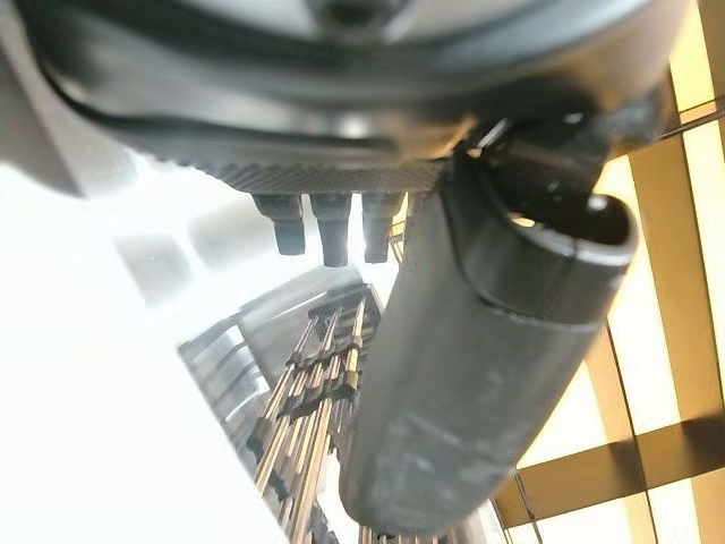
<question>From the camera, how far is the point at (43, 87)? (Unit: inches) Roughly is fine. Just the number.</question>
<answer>4</answer>
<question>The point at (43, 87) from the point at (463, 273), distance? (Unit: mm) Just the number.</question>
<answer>120</answer>
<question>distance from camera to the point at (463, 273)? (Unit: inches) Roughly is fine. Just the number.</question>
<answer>2</answer>
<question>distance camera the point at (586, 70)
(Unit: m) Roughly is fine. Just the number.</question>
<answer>0.04</answer>
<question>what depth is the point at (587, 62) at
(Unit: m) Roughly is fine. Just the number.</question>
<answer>0.04</answer>
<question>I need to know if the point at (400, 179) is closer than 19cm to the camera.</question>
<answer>yes</answer>
